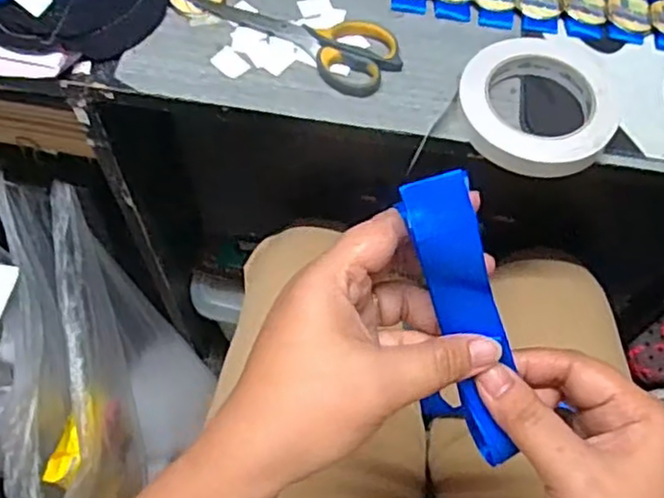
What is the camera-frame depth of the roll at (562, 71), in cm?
47.8
